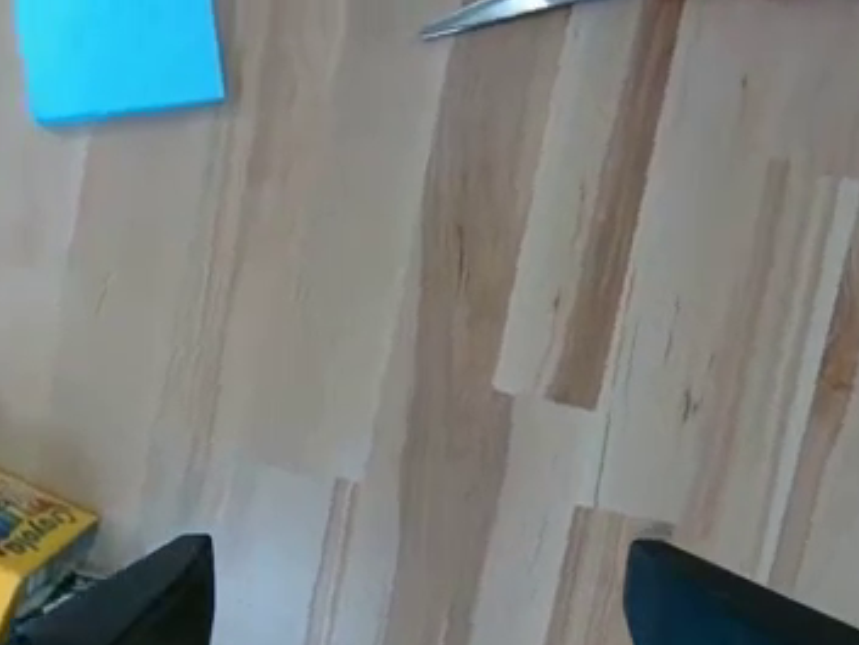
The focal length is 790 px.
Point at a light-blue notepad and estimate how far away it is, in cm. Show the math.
Pixel: (120, 52)
Opposite edges: (25, 62), (218, 39)
Size in pixels = sqrt((218 - 25)**2 + (62 - 39)**2) = 194 px
Real size ~ 7.7 cm
Distance = focal length * real size / size in pixels = 790 * 7.7 / 194 = 31.4 cm
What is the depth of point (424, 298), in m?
0.33
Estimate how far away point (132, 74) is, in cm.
31.1
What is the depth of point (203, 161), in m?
0.32
